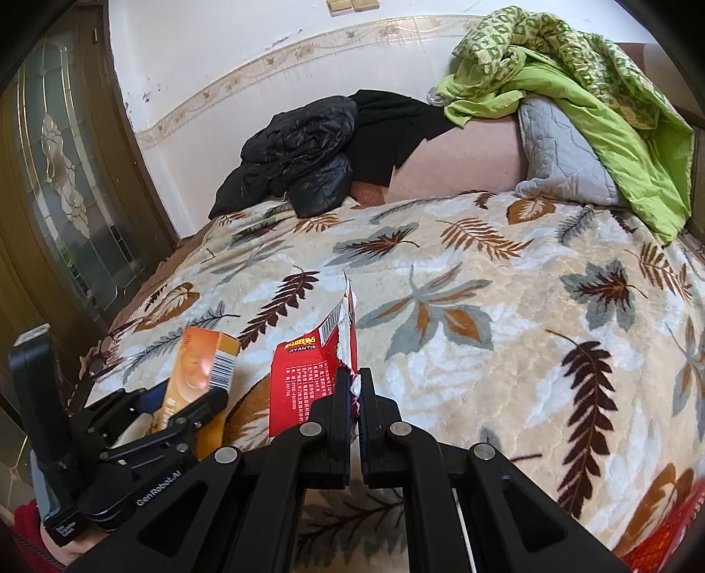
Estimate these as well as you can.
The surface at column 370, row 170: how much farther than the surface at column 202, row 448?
45.9 cm

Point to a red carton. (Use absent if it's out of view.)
column 304, row 388

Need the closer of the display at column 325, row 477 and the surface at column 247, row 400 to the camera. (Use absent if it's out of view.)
absent

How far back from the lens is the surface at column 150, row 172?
86.2 cm

